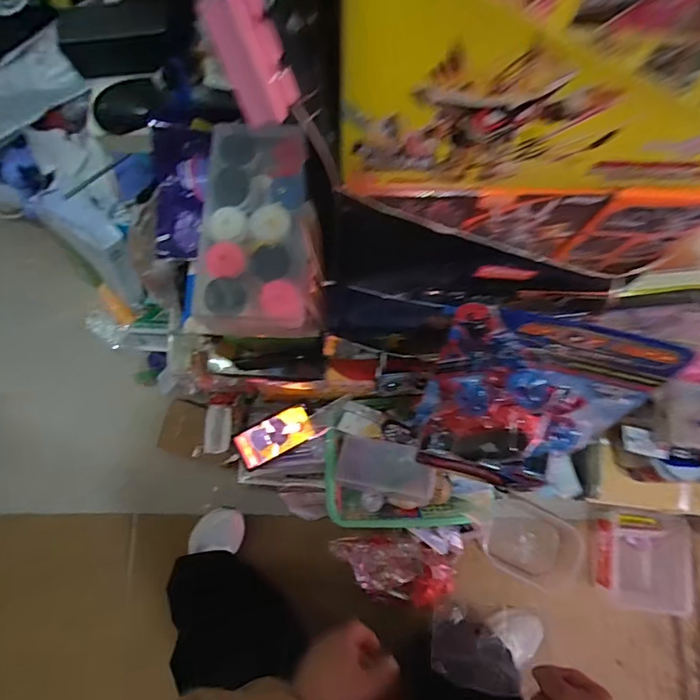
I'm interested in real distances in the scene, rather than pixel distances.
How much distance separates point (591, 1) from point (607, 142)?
66 millimetres

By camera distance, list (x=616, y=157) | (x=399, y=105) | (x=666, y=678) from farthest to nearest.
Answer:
1. (x=666, y=678)
2. (x=616, y=157)
3. (x=399, y=105)

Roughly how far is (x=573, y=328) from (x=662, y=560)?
0.975 metres

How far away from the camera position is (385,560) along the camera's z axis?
984mm

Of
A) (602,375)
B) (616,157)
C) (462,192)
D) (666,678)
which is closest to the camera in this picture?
(616,157)

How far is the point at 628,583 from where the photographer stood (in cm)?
103.9

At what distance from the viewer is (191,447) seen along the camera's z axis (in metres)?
1.074

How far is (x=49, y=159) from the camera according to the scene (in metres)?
1.047

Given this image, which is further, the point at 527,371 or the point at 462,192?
the point at 527,371

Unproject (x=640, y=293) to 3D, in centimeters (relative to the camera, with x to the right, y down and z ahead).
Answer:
(26.3, -5.1, 43.7)

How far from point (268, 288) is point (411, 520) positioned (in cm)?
66.3

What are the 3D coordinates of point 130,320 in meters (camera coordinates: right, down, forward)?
(-0.494, -0.067, 1.088)

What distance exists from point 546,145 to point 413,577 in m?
0.956

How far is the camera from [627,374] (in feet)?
1.220

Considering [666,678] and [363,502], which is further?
[666,678]

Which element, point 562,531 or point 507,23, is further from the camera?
point 562,531

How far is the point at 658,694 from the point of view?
1010mm

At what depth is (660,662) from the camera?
1018 mm

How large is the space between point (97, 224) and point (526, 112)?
100.0 cm

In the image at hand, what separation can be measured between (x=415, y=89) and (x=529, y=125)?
0.177 ft

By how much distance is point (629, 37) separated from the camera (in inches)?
6.92

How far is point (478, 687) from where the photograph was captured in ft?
1.683

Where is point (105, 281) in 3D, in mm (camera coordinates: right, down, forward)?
(-534, -149, 1056)
